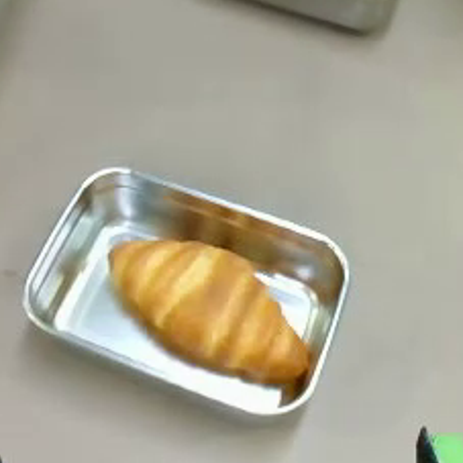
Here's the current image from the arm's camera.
the croissant near (198, 296) physical width	73 millimeters.
physical length of the croissant near (198, 296)	120 millimeters.
the croissant near (198, 296) depth (from camera)	458 millimeters.
